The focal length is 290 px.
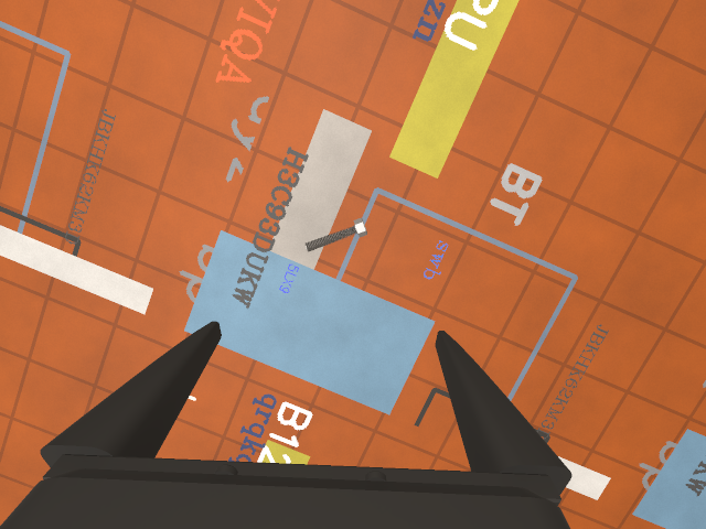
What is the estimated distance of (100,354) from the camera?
0.194 m

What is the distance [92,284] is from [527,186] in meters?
0.278

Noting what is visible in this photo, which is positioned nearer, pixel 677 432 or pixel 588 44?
pixel 588 44

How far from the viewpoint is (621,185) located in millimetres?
174

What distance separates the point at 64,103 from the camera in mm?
173

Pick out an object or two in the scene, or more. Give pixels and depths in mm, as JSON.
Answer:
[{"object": "bolt", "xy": [338, 236], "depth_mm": 174}]

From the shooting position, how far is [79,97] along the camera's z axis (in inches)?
6.80

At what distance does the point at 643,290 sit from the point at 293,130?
0.235m

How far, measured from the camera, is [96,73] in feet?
0.560

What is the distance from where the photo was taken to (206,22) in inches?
6.54

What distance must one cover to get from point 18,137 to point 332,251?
0.658ft

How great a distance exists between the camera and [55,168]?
0.585ft

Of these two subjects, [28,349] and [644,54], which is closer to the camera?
[644,54]

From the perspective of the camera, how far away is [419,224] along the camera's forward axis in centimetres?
17.9

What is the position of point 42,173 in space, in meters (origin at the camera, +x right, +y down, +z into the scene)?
(-0.189, -0.055, 0.179)

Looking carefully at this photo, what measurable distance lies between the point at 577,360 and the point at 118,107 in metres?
0.322

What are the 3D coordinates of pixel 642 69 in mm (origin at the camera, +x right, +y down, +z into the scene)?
(163, -110, 166)

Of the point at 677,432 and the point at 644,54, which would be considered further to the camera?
the point at 677,432
